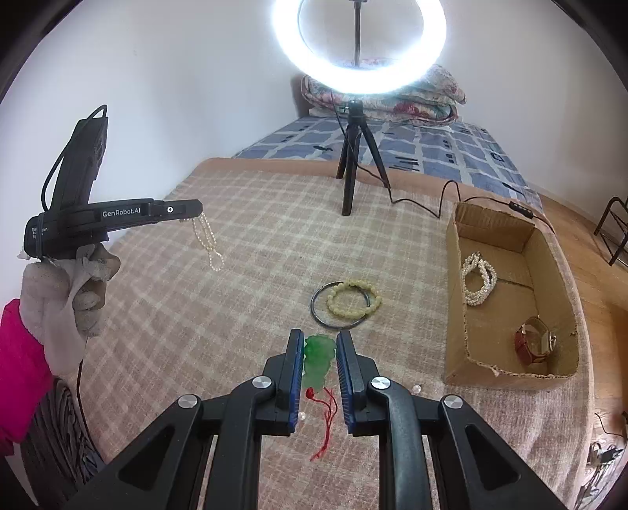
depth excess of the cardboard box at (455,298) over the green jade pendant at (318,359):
0.113 m.
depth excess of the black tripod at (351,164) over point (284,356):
0.285 m.
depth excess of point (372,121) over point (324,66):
0.635 m.
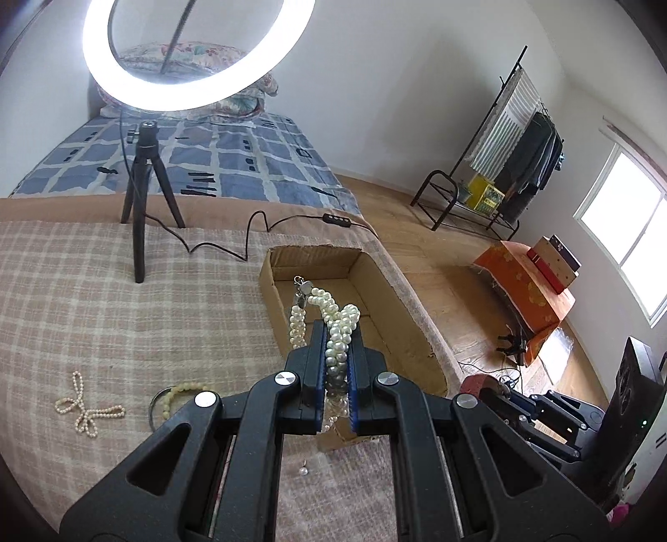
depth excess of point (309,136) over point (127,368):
1.322 m.
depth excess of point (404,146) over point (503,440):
1.738 m.
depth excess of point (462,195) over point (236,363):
1.528 m.
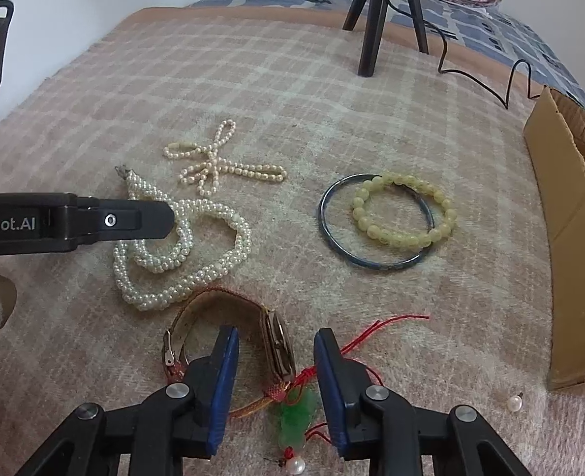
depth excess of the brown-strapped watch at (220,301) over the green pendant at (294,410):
0.025 m.
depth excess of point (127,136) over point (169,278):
0.067 m.
